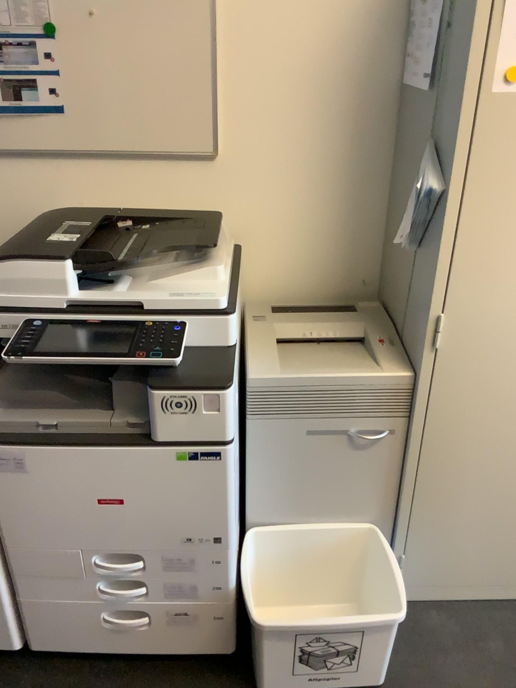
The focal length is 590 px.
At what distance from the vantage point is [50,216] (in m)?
1.58

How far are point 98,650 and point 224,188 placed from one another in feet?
4.52

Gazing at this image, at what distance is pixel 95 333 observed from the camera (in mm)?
1331

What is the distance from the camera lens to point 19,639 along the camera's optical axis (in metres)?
1.66

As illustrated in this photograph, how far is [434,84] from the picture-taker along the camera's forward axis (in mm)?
1318

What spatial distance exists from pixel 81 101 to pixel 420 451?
134 centimetres

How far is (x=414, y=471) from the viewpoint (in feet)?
5.45

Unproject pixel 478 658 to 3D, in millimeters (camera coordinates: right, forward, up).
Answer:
(634, 1708, -903)

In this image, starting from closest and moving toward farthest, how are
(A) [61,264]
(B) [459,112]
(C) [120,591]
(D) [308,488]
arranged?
1. (B) [459,112]
2. (A) [61,264]
3. (C) [120,591]
4. (D) [308,488]

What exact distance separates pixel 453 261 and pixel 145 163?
3.01 feet

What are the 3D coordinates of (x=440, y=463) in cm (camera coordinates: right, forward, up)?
(50, 165, -33)

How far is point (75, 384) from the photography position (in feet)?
4.70

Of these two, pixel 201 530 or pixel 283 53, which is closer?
pixel 201 530

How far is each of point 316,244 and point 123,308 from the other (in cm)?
73

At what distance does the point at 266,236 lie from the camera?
1847 mm

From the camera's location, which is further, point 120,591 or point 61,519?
point 120,591

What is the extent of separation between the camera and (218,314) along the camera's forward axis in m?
1.40

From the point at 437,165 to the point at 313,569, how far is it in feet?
3.95

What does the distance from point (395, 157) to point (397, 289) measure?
382 millimetres

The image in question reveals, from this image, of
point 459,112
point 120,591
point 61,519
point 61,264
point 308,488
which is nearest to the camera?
point 459,112

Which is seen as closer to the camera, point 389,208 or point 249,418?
point 249,418

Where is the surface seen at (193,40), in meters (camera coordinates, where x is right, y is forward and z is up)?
(-0.17, 1.58, 0.81)

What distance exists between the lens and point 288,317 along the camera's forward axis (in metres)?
1.78
